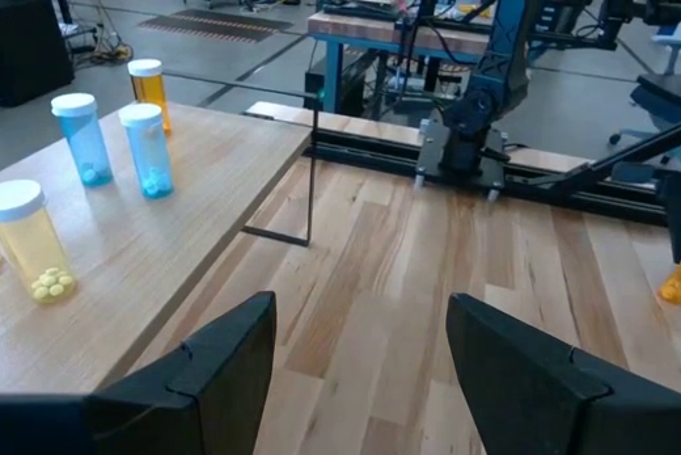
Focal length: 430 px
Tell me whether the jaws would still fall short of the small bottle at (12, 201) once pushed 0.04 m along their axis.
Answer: Yes
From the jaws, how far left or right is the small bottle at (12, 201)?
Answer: Looks like 0.157 m left.
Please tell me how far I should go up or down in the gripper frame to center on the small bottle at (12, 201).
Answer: 0.006 m up in the wrist view.
